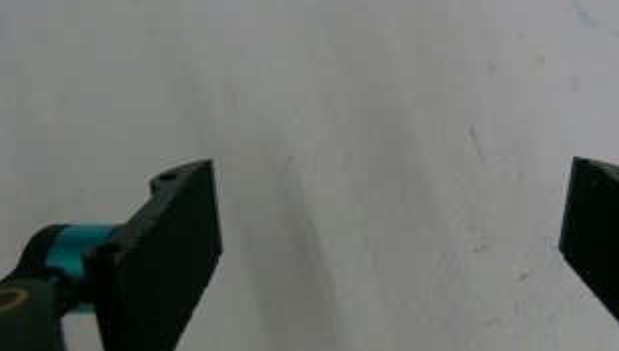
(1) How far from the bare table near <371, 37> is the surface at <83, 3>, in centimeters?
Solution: 10.5
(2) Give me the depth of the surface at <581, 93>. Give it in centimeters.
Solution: 16.8
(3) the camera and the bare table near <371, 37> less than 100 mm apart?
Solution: No
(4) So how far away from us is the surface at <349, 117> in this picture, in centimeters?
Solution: 16.2
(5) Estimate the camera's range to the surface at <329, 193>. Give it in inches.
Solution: 6.3
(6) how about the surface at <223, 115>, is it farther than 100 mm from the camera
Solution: Yes
